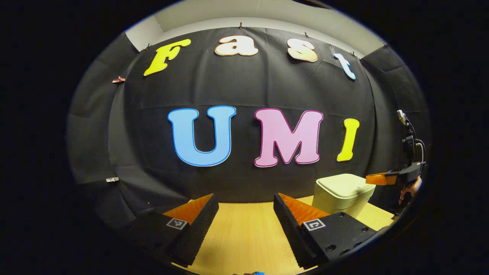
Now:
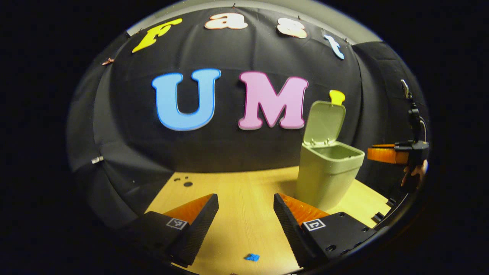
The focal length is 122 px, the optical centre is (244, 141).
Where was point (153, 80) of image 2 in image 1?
[169, 113]
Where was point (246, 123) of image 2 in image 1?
[262, 161]
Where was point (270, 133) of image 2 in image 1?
[285, 168]
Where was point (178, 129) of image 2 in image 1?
[196, 164]
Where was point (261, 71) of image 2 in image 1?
[276, 108]
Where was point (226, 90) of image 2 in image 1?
[242, 128]
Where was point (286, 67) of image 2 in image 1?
[300, 99]
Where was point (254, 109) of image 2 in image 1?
[270, 147]
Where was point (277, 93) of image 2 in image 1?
[292, 130]
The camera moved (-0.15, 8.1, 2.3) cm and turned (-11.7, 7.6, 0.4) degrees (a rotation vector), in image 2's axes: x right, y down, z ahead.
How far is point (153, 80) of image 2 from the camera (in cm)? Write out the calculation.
Match in image 1: (169, 113)
Lens distortion: too large to triangulate
Depth by eye ≈ 39.3 cm
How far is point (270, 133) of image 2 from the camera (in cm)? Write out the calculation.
Match in image 1: (285, 168)
Lens distortion: too large to triangulate
Depth by eye ≈ 61.0 cm
